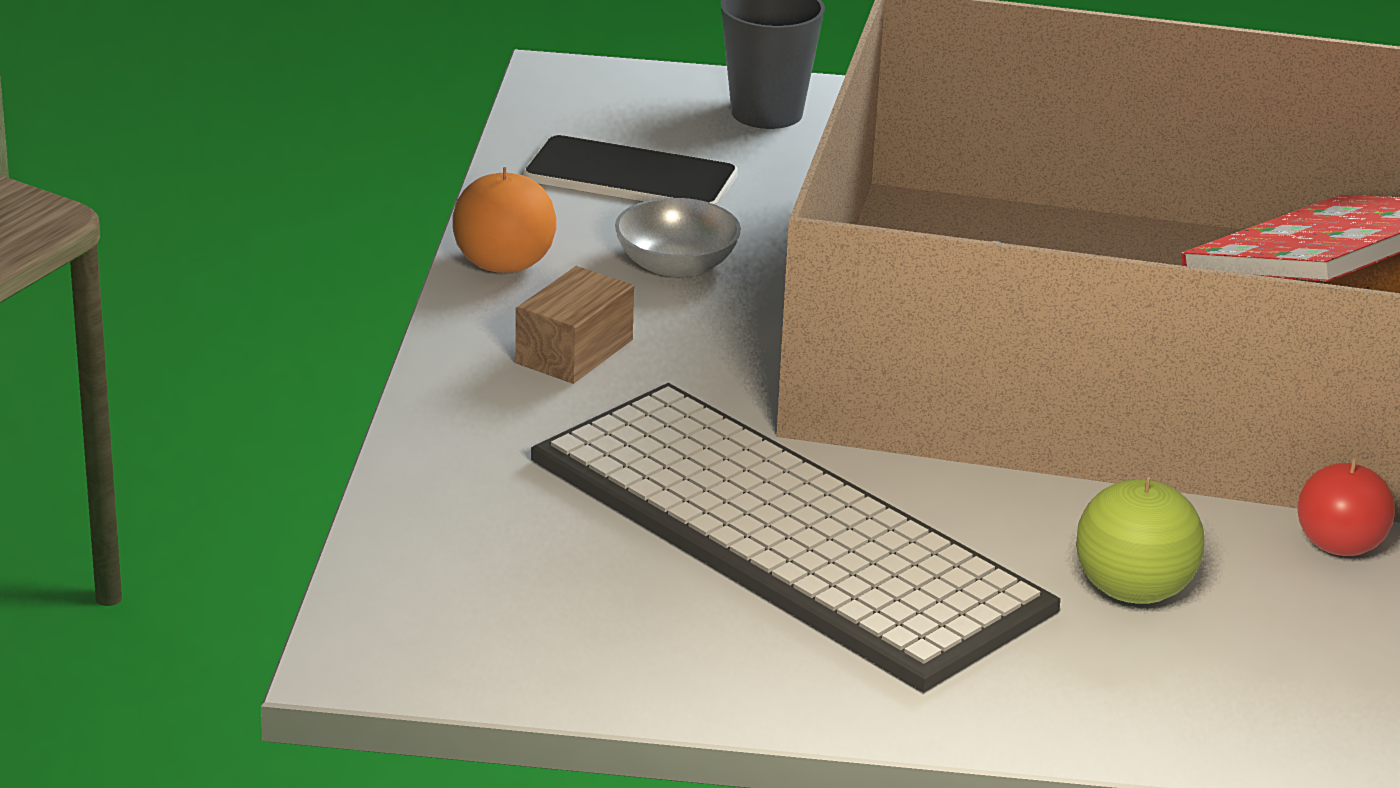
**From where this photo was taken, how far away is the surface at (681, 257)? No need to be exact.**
233cm from the camera.

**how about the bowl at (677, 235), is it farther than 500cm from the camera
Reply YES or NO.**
NO

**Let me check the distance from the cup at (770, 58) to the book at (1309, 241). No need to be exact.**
Close to 52cm.

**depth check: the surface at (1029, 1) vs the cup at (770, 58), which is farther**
I think the surface at (1029, 1).

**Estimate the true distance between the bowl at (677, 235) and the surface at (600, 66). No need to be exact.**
It comes to 33cm.

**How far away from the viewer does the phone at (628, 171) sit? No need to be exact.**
Close to 250cm.

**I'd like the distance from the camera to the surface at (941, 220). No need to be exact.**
It's 246cm away.

